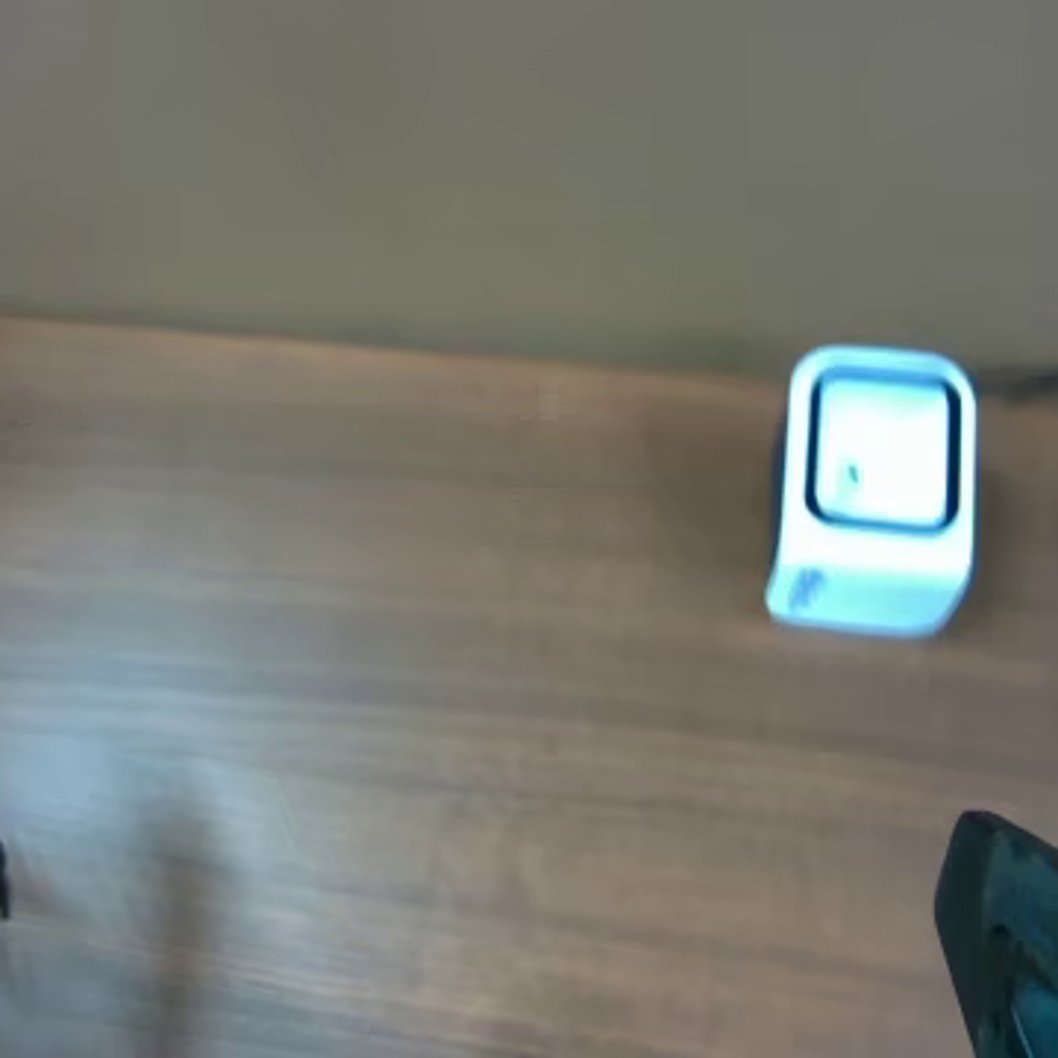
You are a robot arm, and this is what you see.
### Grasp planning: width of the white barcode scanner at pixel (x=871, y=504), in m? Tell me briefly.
That'd be about 0.093 m.

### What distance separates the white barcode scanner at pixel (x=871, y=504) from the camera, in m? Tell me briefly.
Close to 0.459 m.

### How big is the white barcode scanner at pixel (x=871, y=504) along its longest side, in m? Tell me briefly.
That's around 0.144 m.

